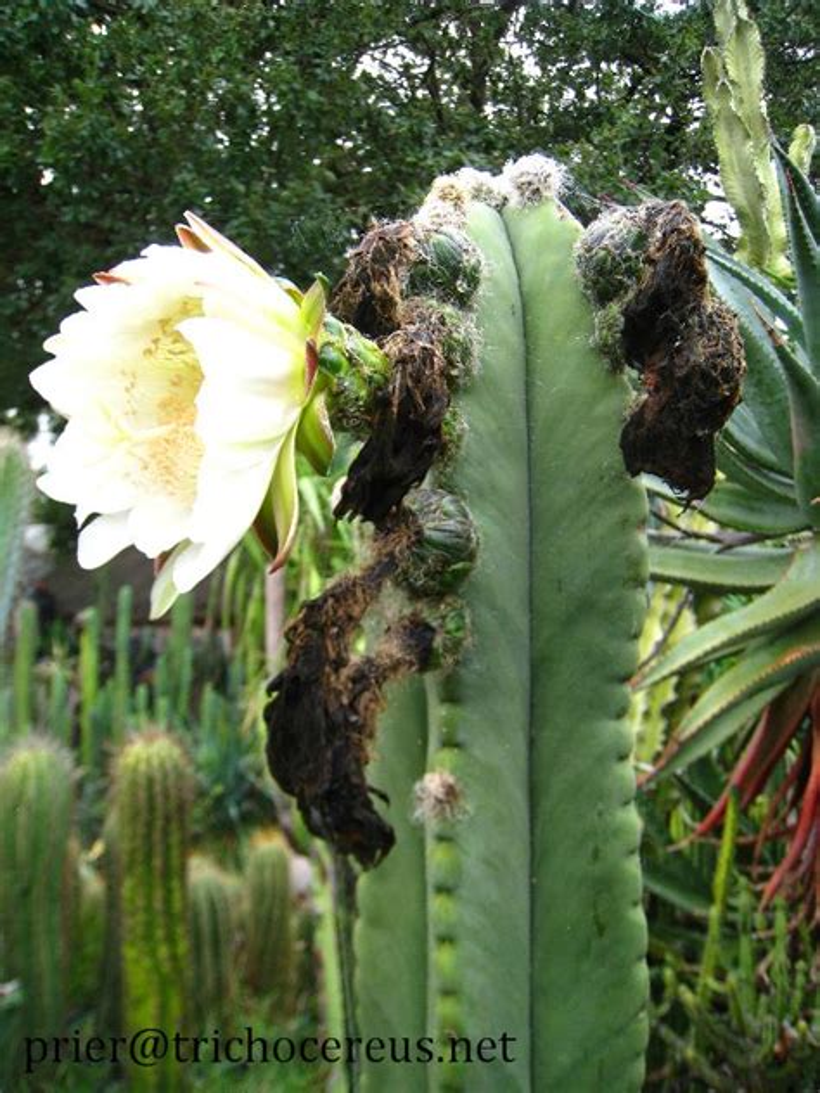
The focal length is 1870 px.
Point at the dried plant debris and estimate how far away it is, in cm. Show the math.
Pixel: (345, 701)
Edge pixels: (320, 836), (400, 514)
Size in pixels = √((400 - 320)² + (836 - 514)²) = 332 px
Real size ≈ 13.5 cm
Distance = focal length × real size / size in pixels = 1870 × 13.5 / 332 = 76.0 cm
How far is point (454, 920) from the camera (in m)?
0.749
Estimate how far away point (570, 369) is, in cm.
81.2
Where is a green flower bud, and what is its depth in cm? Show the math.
Pixel: (438, 543)
Edge pixels: (433, 595), (443, 492)
Size in pixels = √((443 - 433)² + (595 - 492)²) = 103 px
Real size ≈ 4.3 cm
Distance = focal length × real size / size in pixels = 1870 × 4.3 / 103 = 78.1 cm
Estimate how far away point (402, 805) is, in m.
0.814
